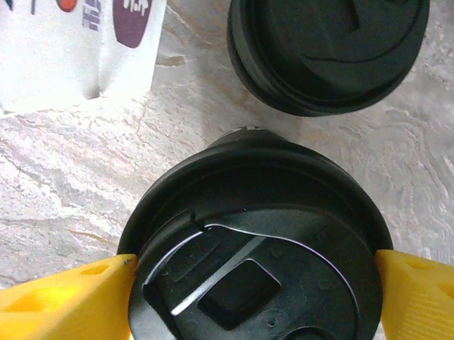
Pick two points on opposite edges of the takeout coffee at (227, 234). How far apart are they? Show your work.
Real size ≈ 8.6 cm
Edges: (122, 234), (388, 234)
Apparent size = 388 - 122 = 266 px
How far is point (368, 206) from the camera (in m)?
0.099
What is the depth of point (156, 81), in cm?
18.8
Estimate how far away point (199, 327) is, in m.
0.084
